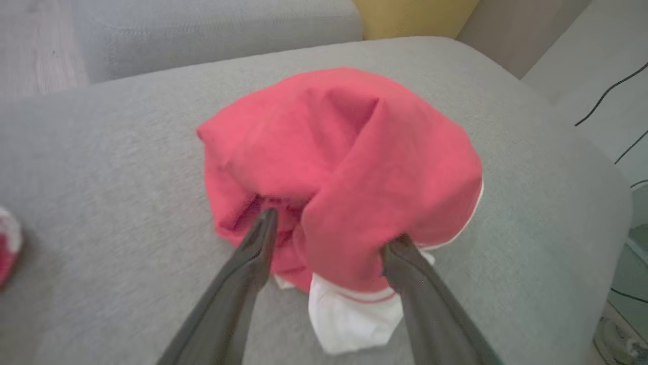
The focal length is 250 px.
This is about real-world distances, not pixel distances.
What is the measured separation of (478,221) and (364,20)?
2.022ft

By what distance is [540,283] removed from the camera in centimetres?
23.0

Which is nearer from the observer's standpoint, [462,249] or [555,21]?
[462,249]

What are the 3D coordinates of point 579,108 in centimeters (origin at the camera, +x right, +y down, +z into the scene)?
(78.3, -26.0, 71.6)

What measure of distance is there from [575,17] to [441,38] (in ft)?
1.516

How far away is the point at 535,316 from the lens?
0.694 feet

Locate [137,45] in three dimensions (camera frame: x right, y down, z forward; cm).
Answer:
(-28.6, -22.7, 36.6)

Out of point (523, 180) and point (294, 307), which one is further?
point (523, 180)

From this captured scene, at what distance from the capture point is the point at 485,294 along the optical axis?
20.2 centimetres

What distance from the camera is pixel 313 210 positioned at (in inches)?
3.36

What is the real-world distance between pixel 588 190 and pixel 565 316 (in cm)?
23.6

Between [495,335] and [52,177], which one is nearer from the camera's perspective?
[52,177]

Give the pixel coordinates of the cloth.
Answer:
(345,167)

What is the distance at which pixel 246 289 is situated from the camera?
7.1cm

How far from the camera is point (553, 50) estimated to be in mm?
721

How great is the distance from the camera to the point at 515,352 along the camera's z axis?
0.190 meters

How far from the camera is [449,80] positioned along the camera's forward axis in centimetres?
40.1

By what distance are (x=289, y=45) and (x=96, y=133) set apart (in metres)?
0.408
